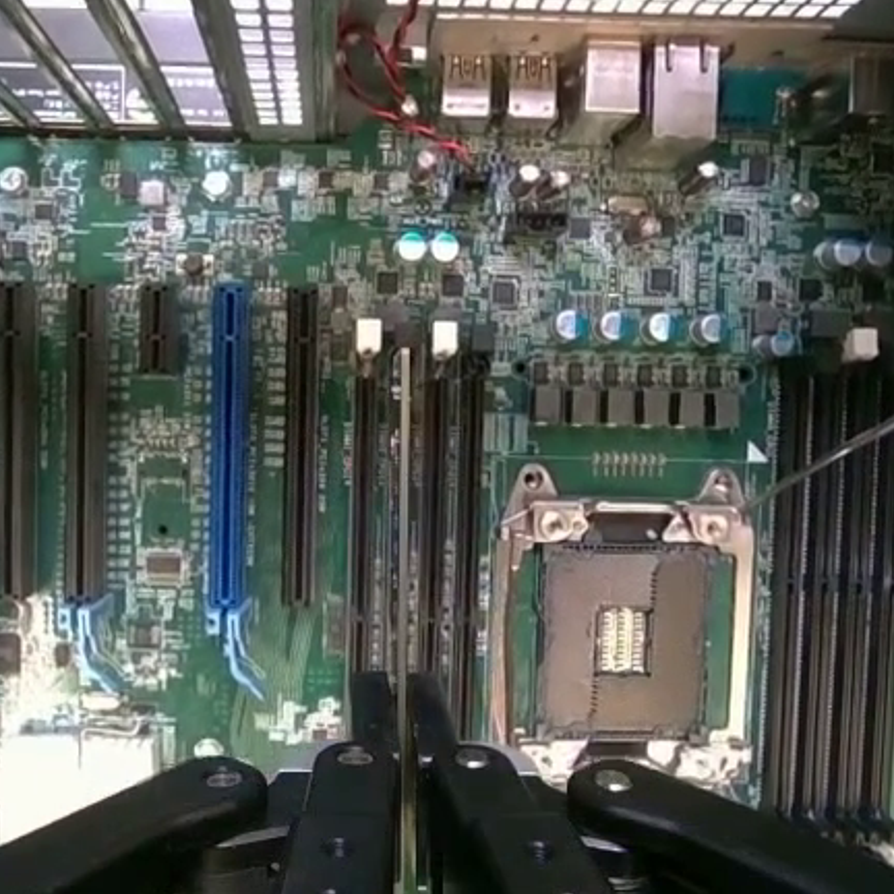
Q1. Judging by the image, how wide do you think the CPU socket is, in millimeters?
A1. That'd be about 77 mm.

